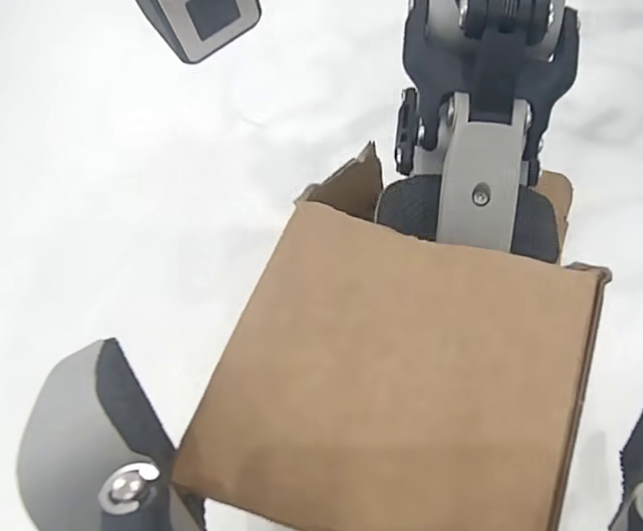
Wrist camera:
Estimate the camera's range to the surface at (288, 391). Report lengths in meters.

Maybe 0.110m.

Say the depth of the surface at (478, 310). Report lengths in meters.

Maybe 0.111m.

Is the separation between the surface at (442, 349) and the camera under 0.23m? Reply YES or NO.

YES

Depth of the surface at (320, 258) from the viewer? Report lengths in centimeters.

Roughly 12.7cm from the viewpoint.

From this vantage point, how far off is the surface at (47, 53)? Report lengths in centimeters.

It's 37.2cm away.

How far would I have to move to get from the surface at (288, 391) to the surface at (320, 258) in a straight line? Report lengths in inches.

Approximately 1.4in.

